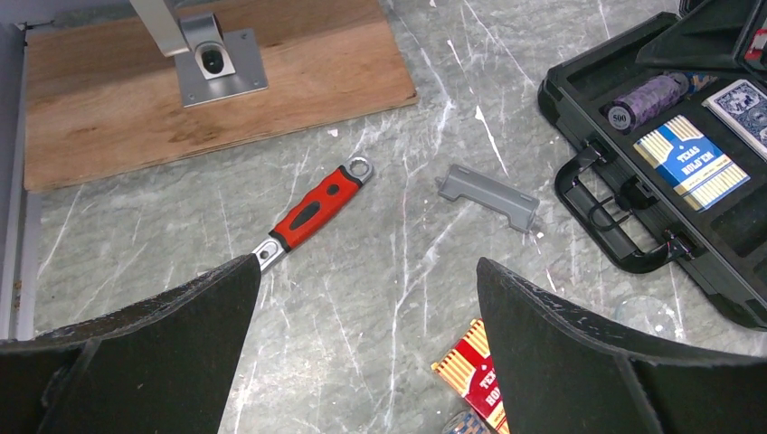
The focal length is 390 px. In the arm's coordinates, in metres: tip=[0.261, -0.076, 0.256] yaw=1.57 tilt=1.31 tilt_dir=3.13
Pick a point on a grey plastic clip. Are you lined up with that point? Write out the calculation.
Grey plastic clip: pixel (464, 183)
Going straight down, the gripper lands at: (365, 343)
Offset right in the image ≈ 0.105 m
Offset up in the image ≈ 0.170 m
Image right, in the arm's axes = (cos(yaw), sin(yaw)) = (cos(1.57), sin(1.57)) = (0.001, 1.000)
Image up, in the arm's axes = (-sin(yaw), cos(yaw)) = (-1.000, 0.001)
Move = offset right × image right + offset up × image up = 0.105 × (0.001, 1.000) + 0.170 × (-1.000, 0.001) = (-0.170, 0.105) m
Goal = tip + move = (0.261, -0.076) + (-0.170, 0.105) = (0.091, 0.029) m
Length of the move = √((-0.170)² + 0.105²) = 0.200 m
Lined up (within 0.02 m)? 0.200 ≥ 0.02, so no
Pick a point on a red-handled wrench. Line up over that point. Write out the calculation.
Red-handled wrench: pixel (326, 199)
Going straight down, the gripper lands at: (365, 343)
Offset right in the image ≈ -0.045 m
Offset up in the image ≈ 0.142 m
Image right, in the arm's axes = (cos(yaw), sin(yaw)) = (cos(1.57), sin(1.57)) = (0.001, 1.000)
Image up, in the arm's axes = (-sin(yaw), cos(yaw)) = (-1.000, 0.001)
Move = offset right × image right + offset up × image up = -0.045 × (0.001, 1.000) + 0.142 × (-1.000, 0.001) = (-0.142, -0.045) m
Goal = tip + move = (0.261, -0.076) + (-0.142, -0.045) = (0.119, -0.121) m
Length of the move = √((-0.142)² + (-0.045)²) = 0.149 m
Lined up already (within 0.02 m)? 0.149 ≥ 0.02, so no
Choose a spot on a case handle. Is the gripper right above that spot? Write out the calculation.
Case handle: pixel (638, 262)
Going straight down, the gripper lands at: (365, 343)
Offset right in the image ≈ 0.273 m
Offset up in the image ≈ 0.078 m
Image right, in the arm's axes = (cos(yaw), sin(yaw)) = (cos(1.57), sin(1.57)) = (0.001, 1.000)
Image up, in the arm's axes = (-sin(yaw), cos(yaw)) = (-1.000, 0.001)
Move = offset right × image right + offset up × image up = 0.273 × (0.001, 1.000) + 0.078 × (-1.000, 0.001) = (-0.078, 0.273) m
Goal = tip + move = (0.261, -0.076) + (-0.078, 0.273) = (0.183, 0.197) m
Length of the move = √((-0.078)² + 0.273²) = 0.284 m
Lined up (within 0.02 m)? 0.284 ≥ 0.02, so no
